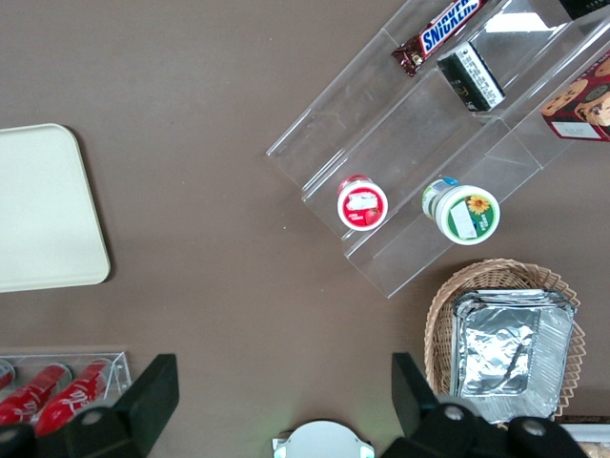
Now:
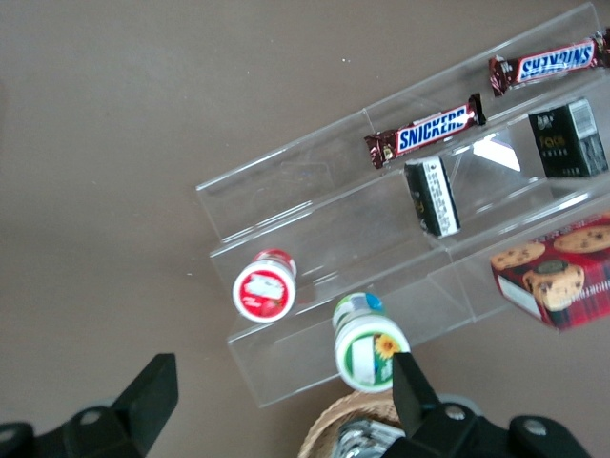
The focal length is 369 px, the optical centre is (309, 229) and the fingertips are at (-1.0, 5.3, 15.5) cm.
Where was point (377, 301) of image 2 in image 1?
[454, 180]
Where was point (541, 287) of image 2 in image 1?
[593, 111]
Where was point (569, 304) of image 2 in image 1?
out of view
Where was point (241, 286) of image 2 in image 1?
[344, 207]
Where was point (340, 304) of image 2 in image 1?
[425, 195]
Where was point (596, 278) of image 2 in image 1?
out of view
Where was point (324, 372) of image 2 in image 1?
[429, 254]
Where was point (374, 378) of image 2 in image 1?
[475, 232]
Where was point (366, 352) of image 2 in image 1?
[463, 214]
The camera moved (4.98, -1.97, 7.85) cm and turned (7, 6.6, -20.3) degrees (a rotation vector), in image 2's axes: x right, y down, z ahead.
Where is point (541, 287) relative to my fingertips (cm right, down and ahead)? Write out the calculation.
Same point in image 1: (593, 111)
Lens distortion: small
With the camera's turn undone = (593, 111) rotated by (-7, -6.6, 20.3) degrees = (541, 253)
Parallax in y = 253 - 287 = -34 px
Pixels from centre = 253 - 229 = 24 px
Depth = (focal length × move down - pixels from centre × move ahead) / parallax = (369 × (-1.97) - 24 × 7.85) / (-34) = (-726.93 - 188.4) / (-34) = -915.33 / (-34) = 26.9 cm
Right of the camera ≈ 17.2 cm
Down from the camera ≈ 4.3 cm
From the fingertips = (right, down, depth) - fingertips = (17.2, 4.3, 26.9) - (-1.0, 5.3, 15.5) = (18.2, -1.0, 11.4) cm
Between the fingers? no
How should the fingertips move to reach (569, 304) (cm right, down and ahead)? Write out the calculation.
Same point in image 1: out of view, so can't triangulate
Depth by eye ≈ 26.3 cm
Right of the camera ≈ 18.8 cm
Down from the camera ≈ 5.4 cm
From the fingertips = (right, down, depth) - fingertips = (18.8, 5.4, 26.3) - (-1.0, 5.3, 15.5) = (19.8, 0.1, 10.8) cm
Between the fingers? no
